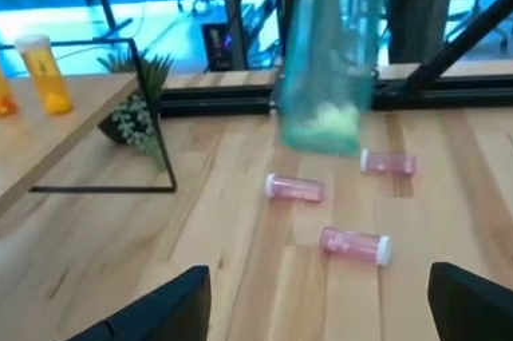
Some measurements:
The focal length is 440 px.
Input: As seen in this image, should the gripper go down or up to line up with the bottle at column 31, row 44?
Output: Up
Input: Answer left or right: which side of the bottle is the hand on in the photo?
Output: Right
